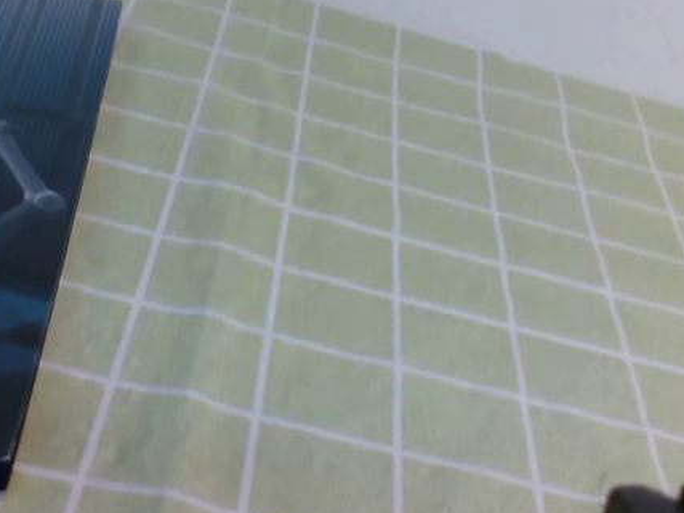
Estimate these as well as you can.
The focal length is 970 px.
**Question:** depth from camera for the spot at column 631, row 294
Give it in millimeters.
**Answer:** 442 millimeters.

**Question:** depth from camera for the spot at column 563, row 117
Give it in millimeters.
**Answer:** 556 millimeters.

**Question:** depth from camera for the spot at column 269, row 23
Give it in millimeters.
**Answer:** 538 millimeters.

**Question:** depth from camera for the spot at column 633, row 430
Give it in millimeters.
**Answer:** 371 millimeters.

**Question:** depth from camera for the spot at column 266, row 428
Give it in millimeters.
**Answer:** 313 millimeters.

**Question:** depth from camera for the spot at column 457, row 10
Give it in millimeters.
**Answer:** 574 millimeters.

